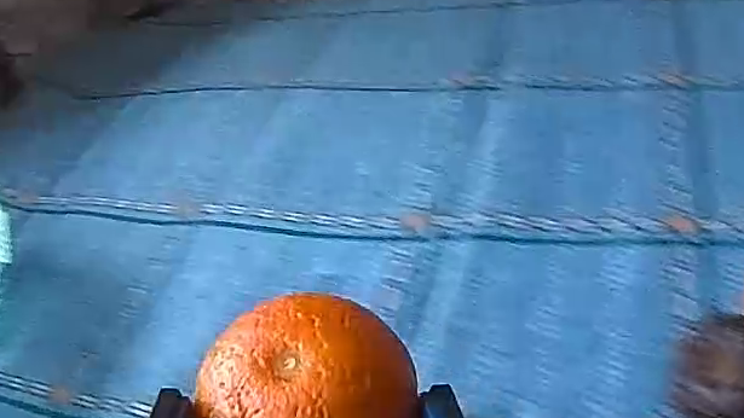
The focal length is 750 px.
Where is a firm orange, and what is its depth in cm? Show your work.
Pixel: (309, 389)
Edge pixels: (194, 408), (417, 408)
Apparent size = 417 - 194 = 223 px
Physical size ~ 3.5 cm
Depth = focal length * physical size / apparent size = 750 * 3.5 / 223 = 11.8 cm
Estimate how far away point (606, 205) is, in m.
0.33
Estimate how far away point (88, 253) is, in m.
0.40
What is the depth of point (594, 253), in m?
0.31
